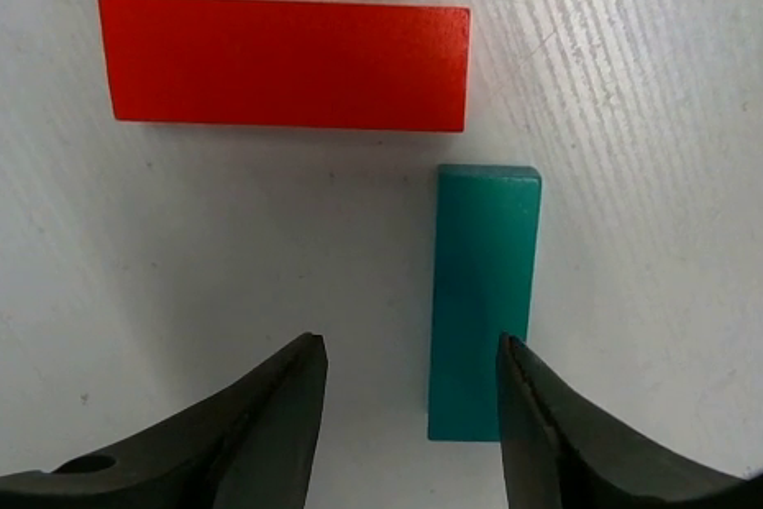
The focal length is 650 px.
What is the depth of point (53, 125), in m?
0.161
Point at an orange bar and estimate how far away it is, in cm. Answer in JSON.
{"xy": [281, 63], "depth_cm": 13.3}
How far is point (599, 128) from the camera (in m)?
0.161
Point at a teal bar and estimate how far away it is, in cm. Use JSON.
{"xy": [481, 299], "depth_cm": 16.5}
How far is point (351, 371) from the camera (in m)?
0.186
